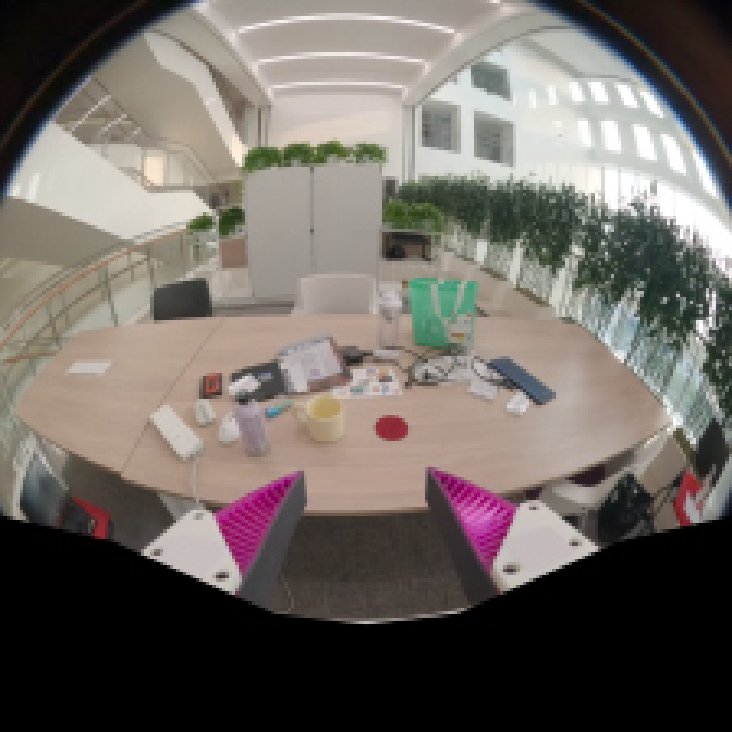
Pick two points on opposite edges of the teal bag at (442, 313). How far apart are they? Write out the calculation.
Real size ≈ 24.0 cm
Opposite edges: (413, 313), (475, 313)
Apparent size = 475 − 413 = 62 px
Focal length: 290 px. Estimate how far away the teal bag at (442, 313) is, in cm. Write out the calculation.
Depth = focal length × real size / apparent size = 290 × 24.0 / 62 = 112.3 cm
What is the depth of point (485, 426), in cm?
75.1
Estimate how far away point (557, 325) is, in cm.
149.0
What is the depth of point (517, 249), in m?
3.216
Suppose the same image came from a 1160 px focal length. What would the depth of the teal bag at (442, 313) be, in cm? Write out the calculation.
Depth = focal length × real size / apparent size = 1160 × 24.0 / 62 = 449.0 cm
